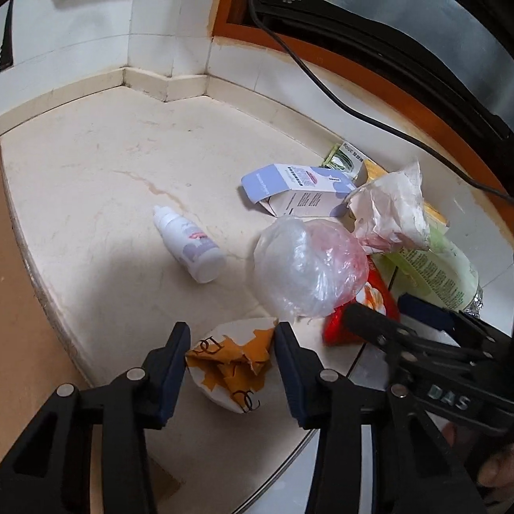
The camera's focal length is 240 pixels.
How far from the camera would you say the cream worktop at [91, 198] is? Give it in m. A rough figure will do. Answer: approx. 0.18 m
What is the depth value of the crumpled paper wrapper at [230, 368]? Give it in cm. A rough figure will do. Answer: approx. 10 cm
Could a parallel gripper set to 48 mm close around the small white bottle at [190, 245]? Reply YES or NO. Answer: YES
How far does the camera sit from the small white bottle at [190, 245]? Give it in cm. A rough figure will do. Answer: approx. 14 cm
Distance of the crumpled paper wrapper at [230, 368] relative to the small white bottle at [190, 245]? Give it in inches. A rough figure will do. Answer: approx. 3 in
